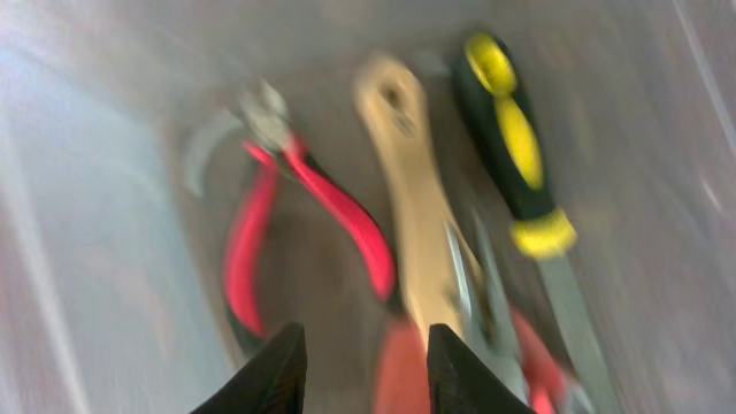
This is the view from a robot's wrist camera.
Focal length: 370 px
Operator: What would it take, sideways and vertically, for the arm to point at the pliers seen at (x=277, y=148) in meters?
Robot: 0.040 left, then 0.025 up
Operator: Where along the depth axis is the pliers seen at (x=277, y=148), counting from the camera in meters? Number only.
Robot: 0.168
